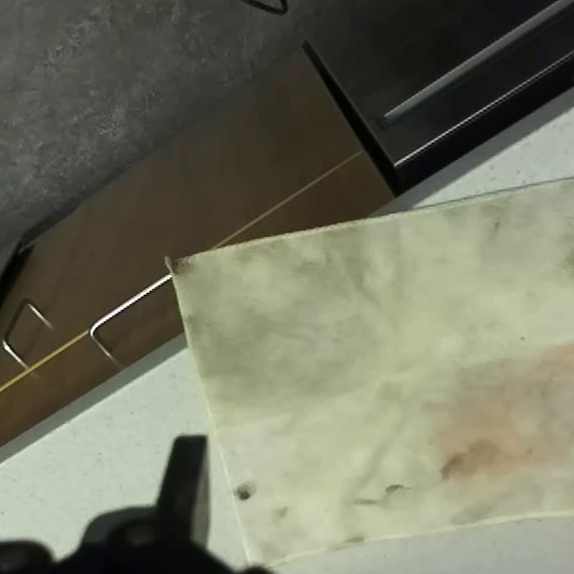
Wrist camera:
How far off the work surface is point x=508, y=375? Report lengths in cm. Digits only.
0.0
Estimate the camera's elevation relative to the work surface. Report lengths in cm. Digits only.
45.5
